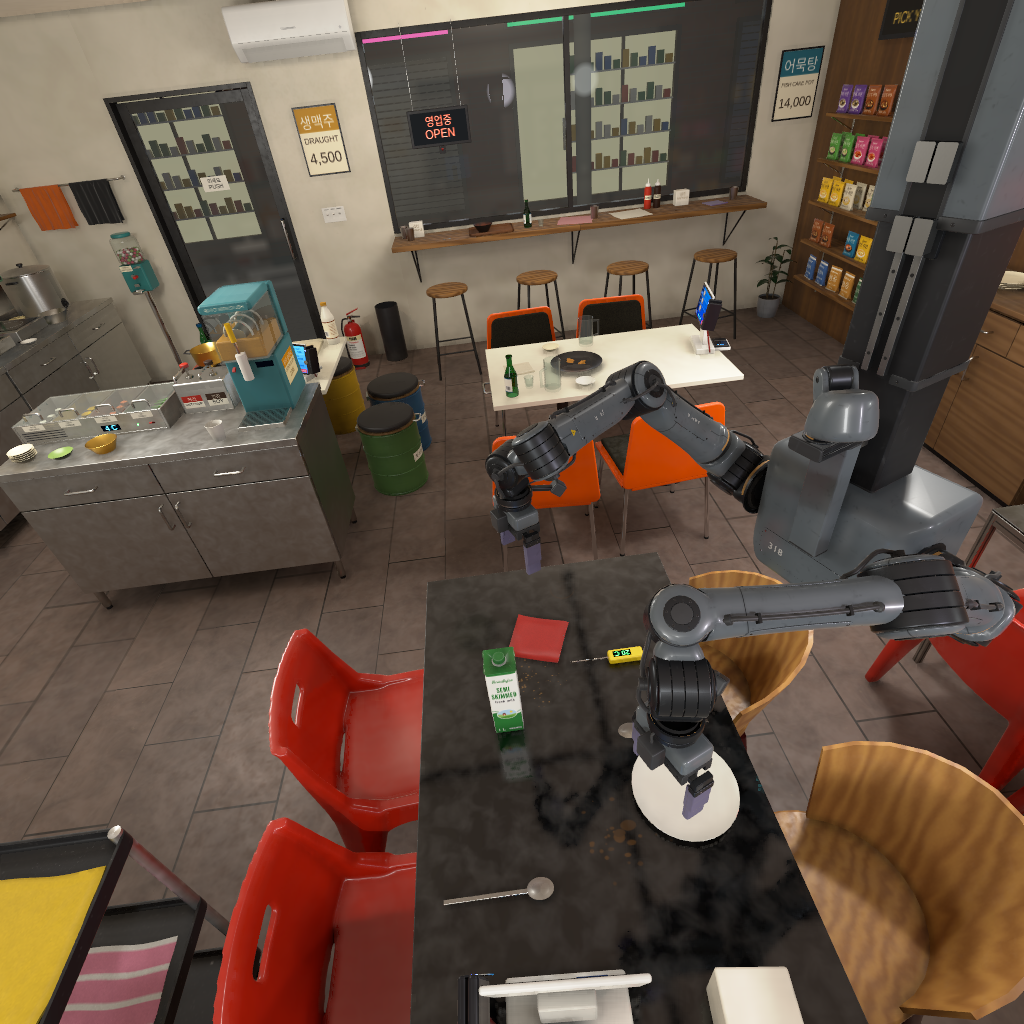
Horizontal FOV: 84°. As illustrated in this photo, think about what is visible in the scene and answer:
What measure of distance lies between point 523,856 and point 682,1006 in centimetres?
34.4

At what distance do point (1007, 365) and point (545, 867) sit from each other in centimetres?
312.8

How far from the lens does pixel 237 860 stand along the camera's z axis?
187.2 cm

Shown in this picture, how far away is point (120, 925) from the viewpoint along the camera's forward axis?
51.42 inches

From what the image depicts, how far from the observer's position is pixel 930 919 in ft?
3.901

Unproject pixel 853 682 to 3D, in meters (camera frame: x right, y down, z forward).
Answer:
(1.314, 0.656, 2.178)

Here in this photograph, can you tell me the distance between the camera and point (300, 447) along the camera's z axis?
243.1cm

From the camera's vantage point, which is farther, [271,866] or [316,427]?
[316,427]

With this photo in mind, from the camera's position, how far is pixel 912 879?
124.5 cm

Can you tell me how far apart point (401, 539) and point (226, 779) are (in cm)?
139.8

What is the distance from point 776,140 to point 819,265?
43.46 inches

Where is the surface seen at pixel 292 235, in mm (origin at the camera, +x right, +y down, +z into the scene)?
(-1811, -2281, 4672)

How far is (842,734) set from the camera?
6.628 ft

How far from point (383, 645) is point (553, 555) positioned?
94.8 cm

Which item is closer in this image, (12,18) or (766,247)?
(12,18)

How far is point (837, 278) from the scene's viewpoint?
14.065 ft

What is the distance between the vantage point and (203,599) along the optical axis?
113.68 inches

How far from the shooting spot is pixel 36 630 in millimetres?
2821

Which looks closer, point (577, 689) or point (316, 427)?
point (577, 689)

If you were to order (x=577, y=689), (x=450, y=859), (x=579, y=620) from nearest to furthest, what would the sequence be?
(x=450, y=859) < (x=577, y=689) < (x=579, y=620)

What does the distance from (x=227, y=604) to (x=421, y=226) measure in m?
3.370

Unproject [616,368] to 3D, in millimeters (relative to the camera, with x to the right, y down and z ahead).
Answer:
(530, -728, 2874)

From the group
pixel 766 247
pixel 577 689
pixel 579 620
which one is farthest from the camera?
pixel 766 247
